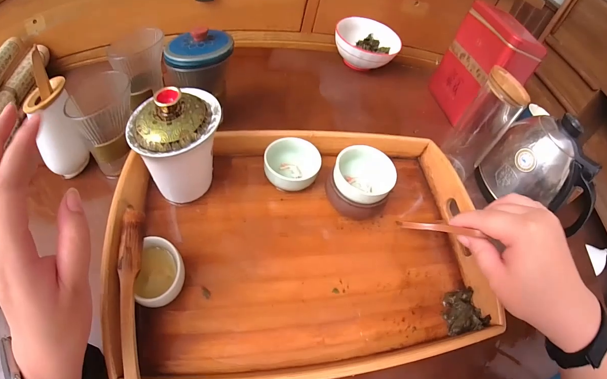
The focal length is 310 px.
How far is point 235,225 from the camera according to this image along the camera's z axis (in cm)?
29.1

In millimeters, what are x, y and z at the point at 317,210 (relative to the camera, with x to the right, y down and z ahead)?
(14, 21, 313)

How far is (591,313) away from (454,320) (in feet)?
0.448

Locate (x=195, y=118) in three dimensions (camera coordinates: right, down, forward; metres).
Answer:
(-0.088, -0.058, 0.237)

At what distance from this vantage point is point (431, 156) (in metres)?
0.363

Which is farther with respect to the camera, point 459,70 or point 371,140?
point 459,70

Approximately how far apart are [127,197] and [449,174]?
0.344 meters

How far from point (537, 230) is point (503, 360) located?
0.269 m

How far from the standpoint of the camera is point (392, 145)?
365 mm

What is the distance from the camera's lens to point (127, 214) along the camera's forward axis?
24.0 cm

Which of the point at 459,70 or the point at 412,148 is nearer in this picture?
the point at 412,148

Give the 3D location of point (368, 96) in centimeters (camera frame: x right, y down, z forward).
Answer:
(9.4, -14.4, 45.3)

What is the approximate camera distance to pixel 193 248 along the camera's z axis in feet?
0.889

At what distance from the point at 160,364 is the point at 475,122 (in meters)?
0.439

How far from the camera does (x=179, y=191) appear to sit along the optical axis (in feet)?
0.910

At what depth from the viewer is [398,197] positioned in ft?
1.125

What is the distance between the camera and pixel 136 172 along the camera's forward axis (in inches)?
11.11

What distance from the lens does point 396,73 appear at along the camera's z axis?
1.659 ft

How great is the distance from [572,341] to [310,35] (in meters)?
0.573

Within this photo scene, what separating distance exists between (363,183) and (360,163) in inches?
0.77
